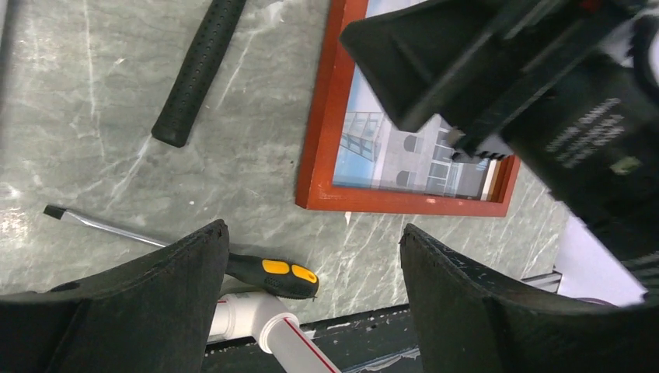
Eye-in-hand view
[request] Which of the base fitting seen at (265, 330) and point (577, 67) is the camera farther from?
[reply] the base fitting seen at (265, 330)
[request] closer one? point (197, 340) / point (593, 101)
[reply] point (197, 340)
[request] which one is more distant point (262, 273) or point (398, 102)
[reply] point (262, 273)
